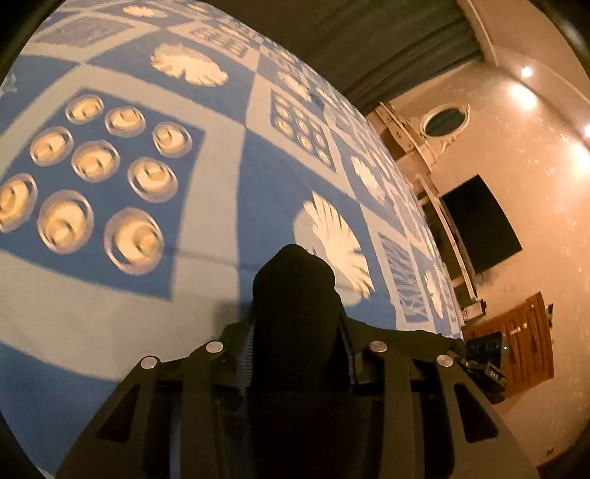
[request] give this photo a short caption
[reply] gripper over a patterned bed
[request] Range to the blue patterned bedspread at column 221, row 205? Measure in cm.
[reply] Approx. 15.9 centimeters
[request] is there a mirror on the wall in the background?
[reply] yes, an oval one
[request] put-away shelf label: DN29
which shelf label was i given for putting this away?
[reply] the shelf label is DN29.
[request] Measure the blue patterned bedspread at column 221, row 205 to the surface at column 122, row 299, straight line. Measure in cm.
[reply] Approx. 9.7 centimeters
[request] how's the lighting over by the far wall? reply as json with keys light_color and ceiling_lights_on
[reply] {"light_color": "warm", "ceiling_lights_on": true}
